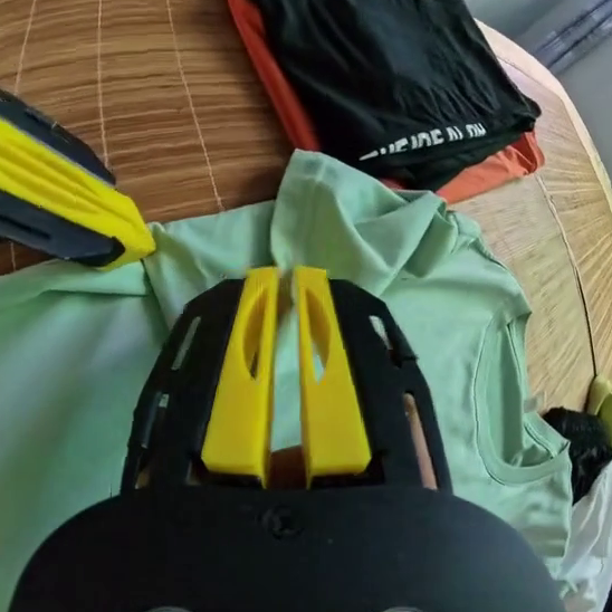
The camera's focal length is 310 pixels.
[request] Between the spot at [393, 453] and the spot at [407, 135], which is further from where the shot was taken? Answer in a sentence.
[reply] The spot at [407, 135] is further away.
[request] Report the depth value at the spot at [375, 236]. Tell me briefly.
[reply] About 21.2cm from the camera.
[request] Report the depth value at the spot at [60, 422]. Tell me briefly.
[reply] 14.7cm from the camera.
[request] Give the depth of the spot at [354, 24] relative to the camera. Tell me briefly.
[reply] 22.1cm, roughly.
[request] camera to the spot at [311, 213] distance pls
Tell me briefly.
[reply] Maybe 20.6cm.
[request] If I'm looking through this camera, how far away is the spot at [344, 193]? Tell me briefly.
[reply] Roughly 20.5cm from the viewpoint.
